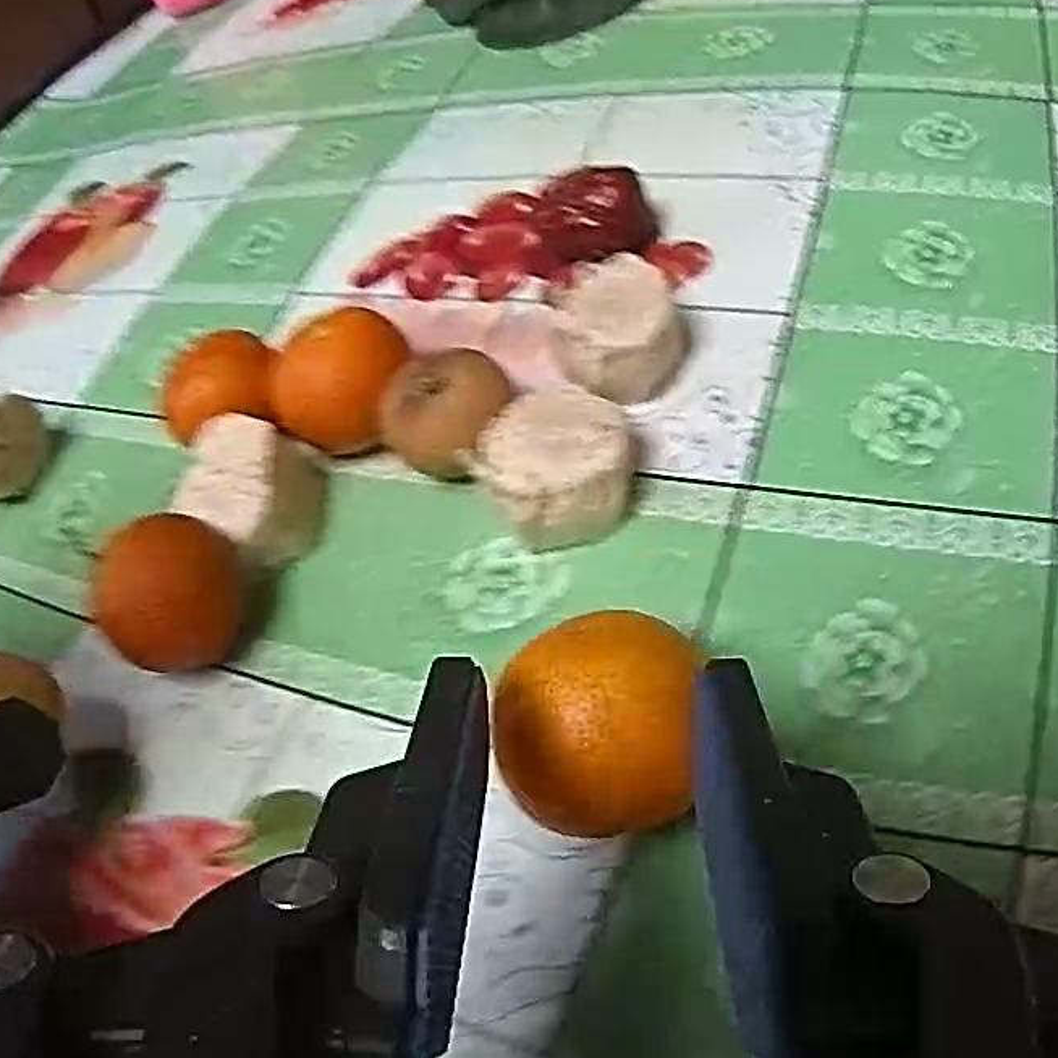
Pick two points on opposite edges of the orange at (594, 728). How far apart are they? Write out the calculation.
True size ≈ 3.2 cm
Edge pixels: (585, 837), (605, 613)
Apparent size = sqrt((605 - 585)^2 + (837 - 613)^2) = 225 px
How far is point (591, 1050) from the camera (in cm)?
12.3
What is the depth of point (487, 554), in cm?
19.1
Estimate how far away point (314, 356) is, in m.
0.21
